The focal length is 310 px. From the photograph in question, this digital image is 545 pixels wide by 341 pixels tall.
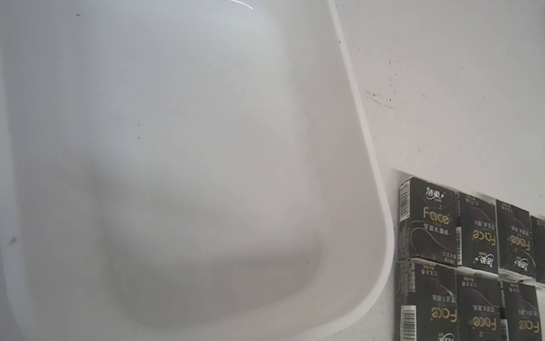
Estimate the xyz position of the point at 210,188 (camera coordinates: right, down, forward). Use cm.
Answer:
(-3.9, 1.2, 21.0)

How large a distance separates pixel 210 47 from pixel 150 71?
4.7cm

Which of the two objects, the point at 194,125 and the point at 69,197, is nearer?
the point at 69,197

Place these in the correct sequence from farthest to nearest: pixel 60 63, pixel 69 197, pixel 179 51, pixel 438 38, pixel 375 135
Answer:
pixel 438 38, pixel 375 135, pixel 179 51, pixel 60 63, pixel 69 197

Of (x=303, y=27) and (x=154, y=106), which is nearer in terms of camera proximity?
(x=154, y=106)

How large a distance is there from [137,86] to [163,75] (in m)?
0.019

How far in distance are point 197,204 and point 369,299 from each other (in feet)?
0.387

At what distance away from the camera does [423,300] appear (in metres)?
0.210

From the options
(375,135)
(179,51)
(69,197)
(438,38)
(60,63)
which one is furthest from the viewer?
(438,38)

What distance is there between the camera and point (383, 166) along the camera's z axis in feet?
0.882

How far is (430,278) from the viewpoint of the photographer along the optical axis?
0.218 m

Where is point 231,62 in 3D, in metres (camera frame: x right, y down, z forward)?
(-0.028, -0.073, 0.246)

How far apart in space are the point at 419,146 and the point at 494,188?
0.340 ft

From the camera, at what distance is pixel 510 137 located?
0.346m

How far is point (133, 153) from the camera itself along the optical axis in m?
0.202

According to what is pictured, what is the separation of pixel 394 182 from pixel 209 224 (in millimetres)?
165

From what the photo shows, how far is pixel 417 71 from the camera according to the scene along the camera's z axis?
0.325 meters

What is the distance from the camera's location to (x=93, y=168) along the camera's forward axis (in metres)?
0.193

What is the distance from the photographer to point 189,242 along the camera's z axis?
0.194 metres

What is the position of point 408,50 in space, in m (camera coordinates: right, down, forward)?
(0.146, -0.118, 0.331)

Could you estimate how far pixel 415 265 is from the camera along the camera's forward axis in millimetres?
218

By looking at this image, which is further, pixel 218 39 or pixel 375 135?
pixel 375 135

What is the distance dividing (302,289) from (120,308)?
0.359 ft
